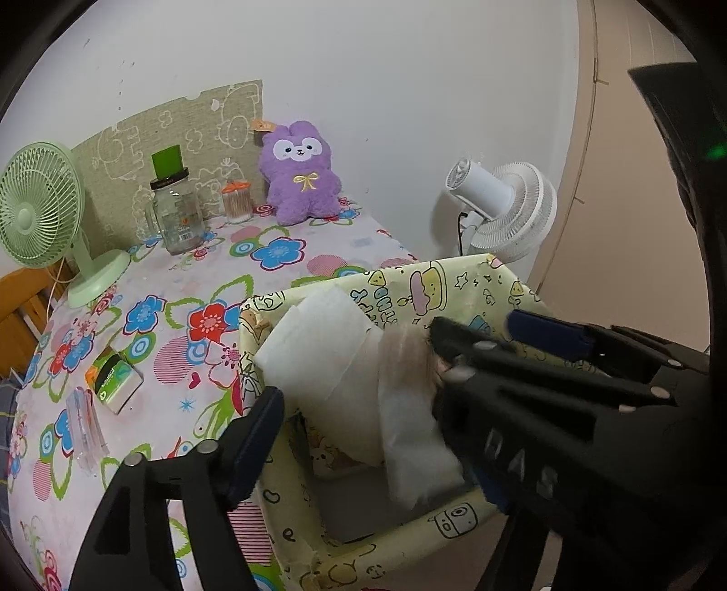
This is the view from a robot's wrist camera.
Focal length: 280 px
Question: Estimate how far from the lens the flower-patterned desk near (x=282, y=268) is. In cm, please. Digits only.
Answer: 36.0

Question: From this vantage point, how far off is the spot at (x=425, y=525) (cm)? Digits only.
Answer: 8.4

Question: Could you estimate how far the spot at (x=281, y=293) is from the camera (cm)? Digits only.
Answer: 16.4

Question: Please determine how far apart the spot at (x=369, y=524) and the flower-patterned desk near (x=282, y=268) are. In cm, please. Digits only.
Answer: 31.4

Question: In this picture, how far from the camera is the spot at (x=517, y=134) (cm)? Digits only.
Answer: 65.3

